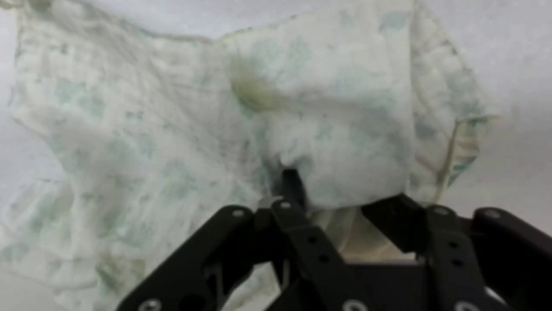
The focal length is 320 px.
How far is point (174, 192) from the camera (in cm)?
17.3
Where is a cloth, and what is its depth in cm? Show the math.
Location: (169, 153)
Endpoints: (56, 155), (476, 155)
Span in the image = 476 - 56 = 420 px
Real span ≈ 21.7 cm
Distance from the camera = focal length · real span / span in the image = 320 · 21.7 / 420 = 16.5 cm
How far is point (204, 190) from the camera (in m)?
0.170
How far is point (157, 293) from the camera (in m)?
0.080
